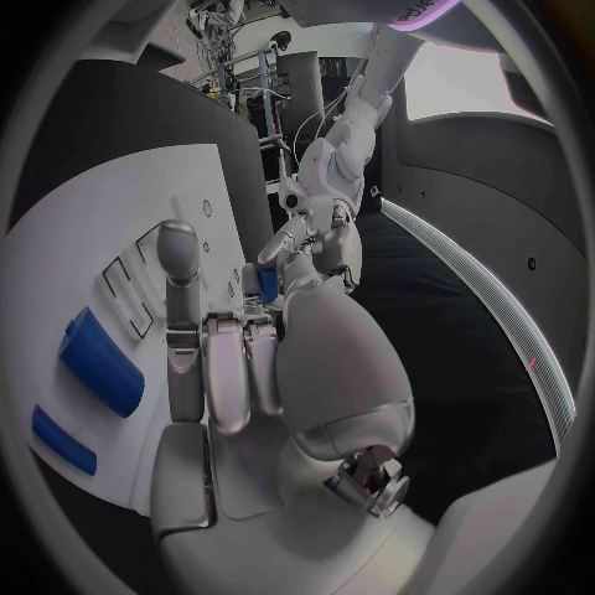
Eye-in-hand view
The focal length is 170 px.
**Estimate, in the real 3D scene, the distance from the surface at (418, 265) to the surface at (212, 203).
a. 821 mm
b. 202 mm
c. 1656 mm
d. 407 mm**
c

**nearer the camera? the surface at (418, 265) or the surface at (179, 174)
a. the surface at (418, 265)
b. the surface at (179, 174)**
b

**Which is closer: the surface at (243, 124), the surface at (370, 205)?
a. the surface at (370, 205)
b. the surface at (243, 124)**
b

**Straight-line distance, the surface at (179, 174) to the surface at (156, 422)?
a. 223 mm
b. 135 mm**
a

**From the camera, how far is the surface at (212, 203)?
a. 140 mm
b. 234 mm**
b

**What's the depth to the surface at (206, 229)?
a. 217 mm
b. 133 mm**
a

